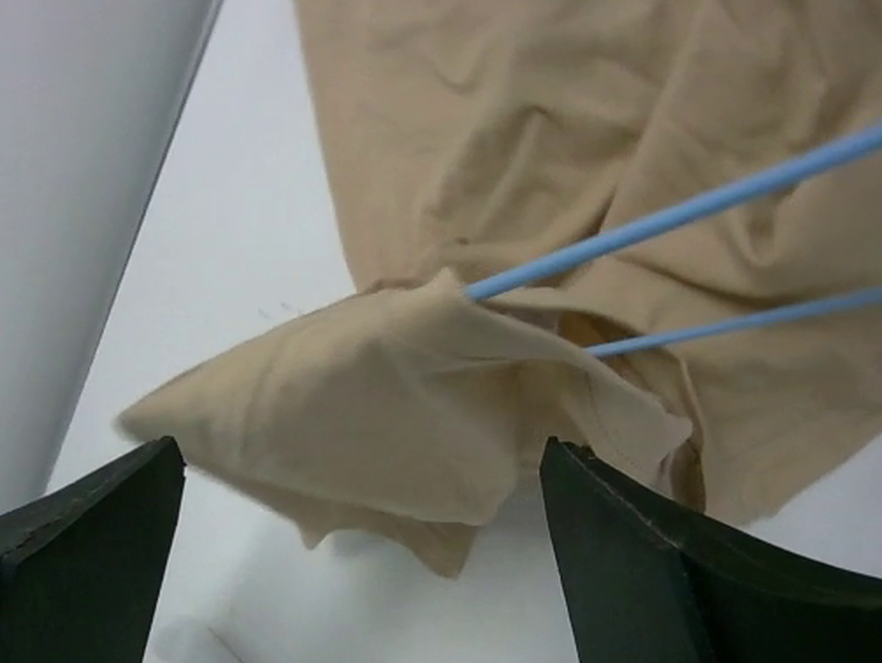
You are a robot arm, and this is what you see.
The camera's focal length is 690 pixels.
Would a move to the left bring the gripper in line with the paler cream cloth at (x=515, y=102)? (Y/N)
N
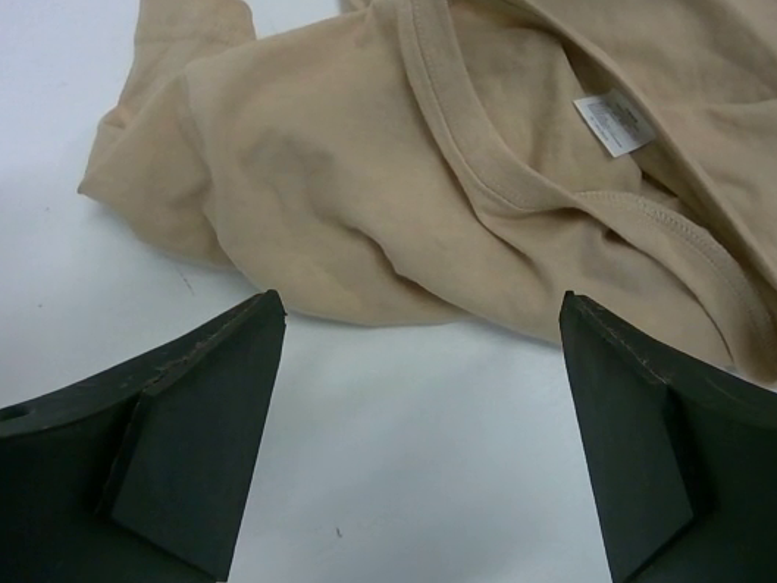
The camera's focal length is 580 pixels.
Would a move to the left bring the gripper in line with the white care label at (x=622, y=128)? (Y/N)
N
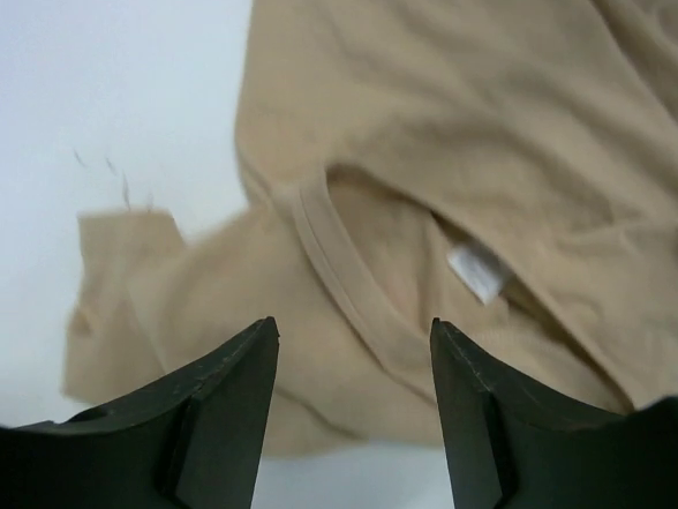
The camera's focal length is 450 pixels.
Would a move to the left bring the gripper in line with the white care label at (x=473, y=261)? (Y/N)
N
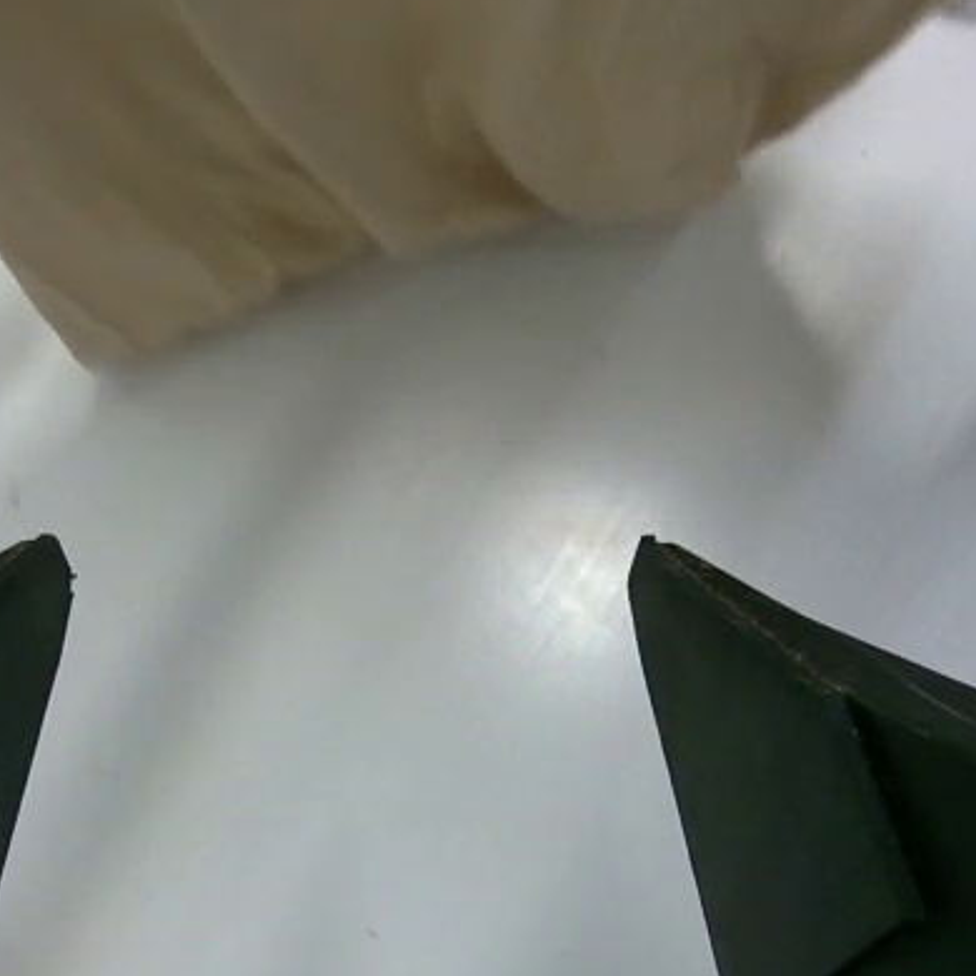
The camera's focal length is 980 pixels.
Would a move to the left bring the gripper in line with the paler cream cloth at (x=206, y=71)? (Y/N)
Y
